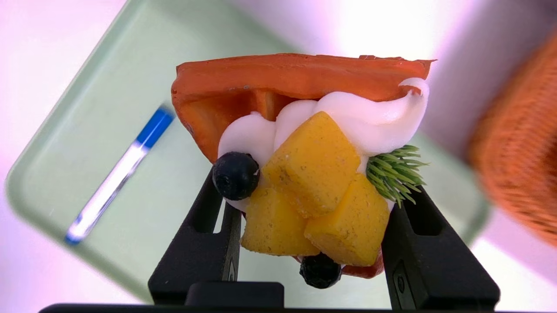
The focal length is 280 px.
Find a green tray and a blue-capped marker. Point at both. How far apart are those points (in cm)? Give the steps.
Green tray: at (167, 33), depth ≈ 26.3 cm
Blue-capped marker: at (159, 122), depth ≈ 24.8 cm
Offset across the image ≈ 8.5 cm
Depth offset = 26.3 − 24.8 = 1.5 cm
Distance = √(offset across the image² + depth offset²) = √(8.5² + 1.5²) = 8.6 cm
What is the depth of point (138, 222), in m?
0.262
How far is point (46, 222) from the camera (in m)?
0.261
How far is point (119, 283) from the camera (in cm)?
25.7
